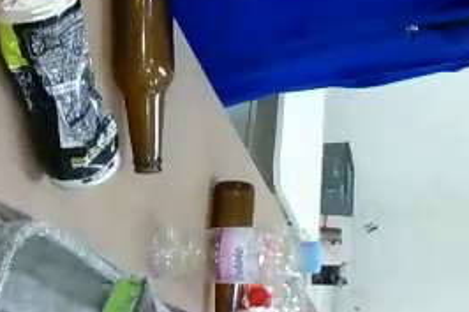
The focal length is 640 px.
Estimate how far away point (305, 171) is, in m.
1.599
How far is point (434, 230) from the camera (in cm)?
356.3
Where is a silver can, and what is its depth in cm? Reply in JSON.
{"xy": [59, 89], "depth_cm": 40.4}
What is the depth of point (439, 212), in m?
3.616
